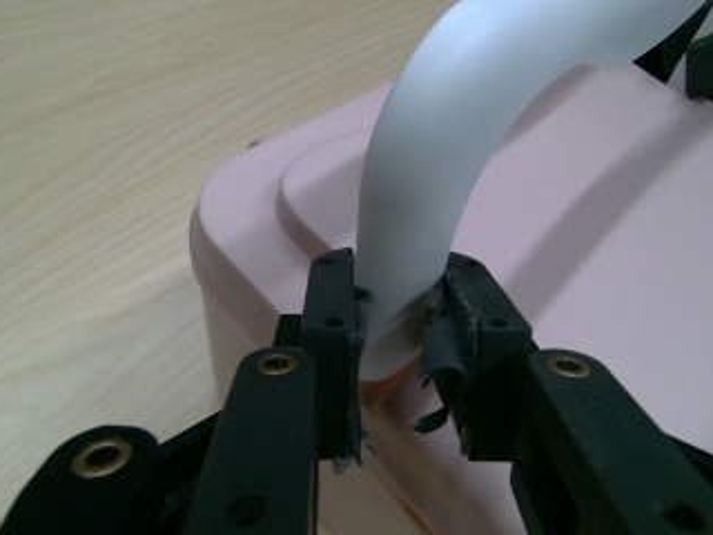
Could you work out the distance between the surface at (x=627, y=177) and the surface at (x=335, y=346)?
0.166 metres
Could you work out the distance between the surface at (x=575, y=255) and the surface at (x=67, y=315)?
0.250 metres
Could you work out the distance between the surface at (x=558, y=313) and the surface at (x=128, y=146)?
0.306 metres
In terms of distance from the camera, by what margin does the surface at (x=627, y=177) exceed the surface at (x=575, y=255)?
0.036 metres
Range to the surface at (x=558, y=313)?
0.132 metres
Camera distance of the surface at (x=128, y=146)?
0.330 metres
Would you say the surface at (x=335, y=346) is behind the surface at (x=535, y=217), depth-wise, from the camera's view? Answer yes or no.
no
